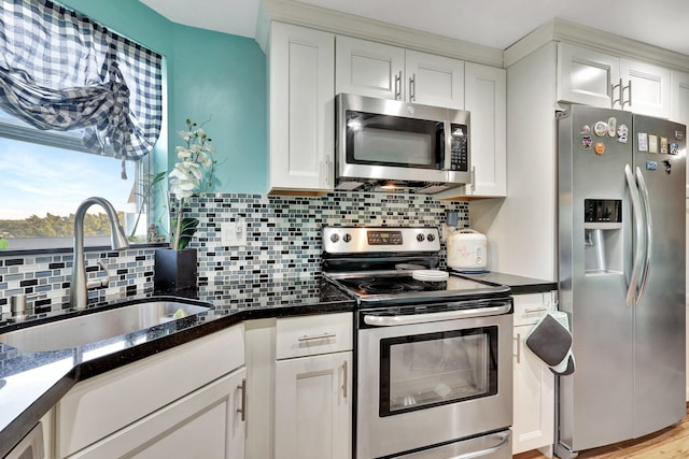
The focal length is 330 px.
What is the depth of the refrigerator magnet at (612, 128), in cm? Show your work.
Edges: (612, 116), (612, 137)
Actual size ≈ 10.5 cm
Size in pixels = 137 - 116 = 21 px
Depth = focal length * actual size / size in pixels = 330 * 10.5 / 21 = 165.0 cm
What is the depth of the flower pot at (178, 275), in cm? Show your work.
Edges: (175, 249), (175, 295)
Actual size ≈ 21.9 cm
Size in pixels = 295 - 249 = 46 px
Depth = focal length * actual size / size in pixels = 330 * 21.9 / 46 = 157.1 cm
